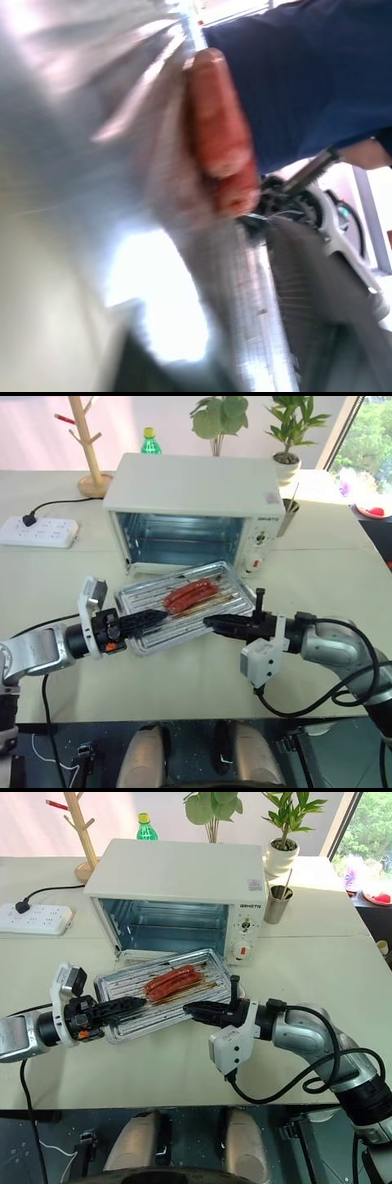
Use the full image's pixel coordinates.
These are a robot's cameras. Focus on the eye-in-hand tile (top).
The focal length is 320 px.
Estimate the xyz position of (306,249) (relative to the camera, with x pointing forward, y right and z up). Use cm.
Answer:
(7.8, 2.7, -1.3)

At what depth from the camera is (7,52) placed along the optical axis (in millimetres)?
76

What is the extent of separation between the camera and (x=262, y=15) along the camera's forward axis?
670 mm

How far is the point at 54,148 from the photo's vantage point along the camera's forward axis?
9.2 cm

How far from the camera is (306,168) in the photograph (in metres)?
0.228

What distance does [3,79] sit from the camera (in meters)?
0.079

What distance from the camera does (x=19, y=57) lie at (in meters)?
0.080

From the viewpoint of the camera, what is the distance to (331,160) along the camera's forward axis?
0.220 metres

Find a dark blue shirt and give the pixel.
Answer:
(331, 74)

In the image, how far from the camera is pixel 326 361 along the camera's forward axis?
62mm

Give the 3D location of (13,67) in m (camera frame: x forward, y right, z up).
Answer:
(0.079, -0.044, 0.031)
